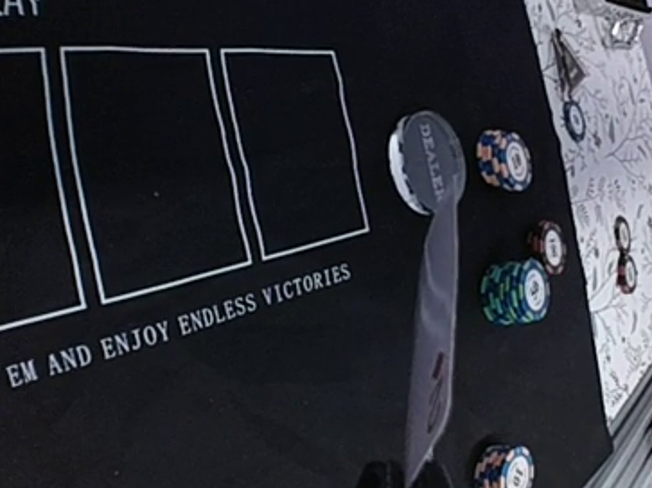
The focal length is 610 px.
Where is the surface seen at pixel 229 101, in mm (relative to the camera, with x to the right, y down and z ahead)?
(-43, -62, 261)

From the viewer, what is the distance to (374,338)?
30.9 centimetres

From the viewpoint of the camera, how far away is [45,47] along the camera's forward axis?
20.4 cm

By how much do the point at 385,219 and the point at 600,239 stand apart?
299mm

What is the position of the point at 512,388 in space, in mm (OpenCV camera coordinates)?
(123, 100, 393)

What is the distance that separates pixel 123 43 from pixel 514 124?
30.1 cm

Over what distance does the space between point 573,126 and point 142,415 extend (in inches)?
17.26

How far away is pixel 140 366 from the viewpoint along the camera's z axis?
22.2 cm

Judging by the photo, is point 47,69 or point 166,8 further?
point 166,8

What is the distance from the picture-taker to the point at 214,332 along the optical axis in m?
0.246

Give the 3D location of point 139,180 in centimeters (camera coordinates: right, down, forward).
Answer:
(-7.2, -2.3, 22.9)

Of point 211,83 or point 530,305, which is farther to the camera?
point 530,305

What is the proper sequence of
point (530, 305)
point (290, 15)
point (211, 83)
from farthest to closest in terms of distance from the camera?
point (530, 305) → point (290, 15) → point (211, 83)

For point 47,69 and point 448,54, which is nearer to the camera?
point 47,69

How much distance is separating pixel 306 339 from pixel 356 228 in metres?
0.064

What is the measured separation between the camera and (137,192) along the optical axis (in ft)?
0.748

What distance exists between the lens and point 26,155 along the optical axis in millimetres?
198

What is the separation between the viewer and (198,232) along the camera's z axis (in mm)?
245

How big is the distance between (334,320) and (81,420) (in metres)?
0.130

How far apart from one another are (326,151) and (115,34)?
0.118m

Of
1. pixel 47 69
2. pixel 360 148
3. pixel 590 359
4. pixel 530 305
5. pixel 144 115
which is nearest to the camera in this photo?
pixel 47 69

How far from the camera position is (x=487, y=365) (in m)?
0.376

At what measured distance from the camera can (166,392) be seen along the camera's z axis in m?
0.228
